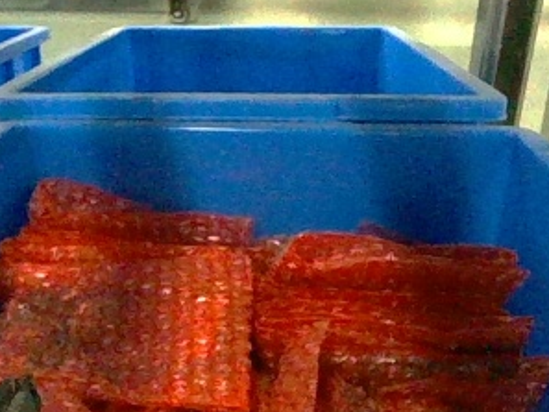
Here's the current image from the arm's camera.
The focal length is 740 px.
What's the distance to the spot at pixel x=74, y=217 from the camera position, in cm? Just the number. 44.5
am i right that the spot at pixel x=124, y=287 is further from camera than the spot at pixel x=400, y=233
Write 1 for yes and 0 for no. 0
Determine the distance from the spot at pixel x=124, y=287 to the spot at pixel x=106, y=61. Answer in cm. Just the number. 45.6
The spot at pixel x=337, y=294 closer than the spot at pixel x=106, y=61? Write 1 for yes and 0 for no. 1
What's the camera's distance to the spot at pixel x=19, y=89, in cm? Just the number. 53.3
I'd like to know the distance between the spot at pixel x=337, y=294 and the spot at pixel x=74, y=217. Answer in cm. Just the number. 16.5
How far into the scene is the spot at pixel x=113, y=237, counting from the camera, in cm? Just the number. 44.5
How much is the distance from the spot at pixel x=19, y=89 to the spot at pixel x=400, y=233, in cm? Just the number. 28.9
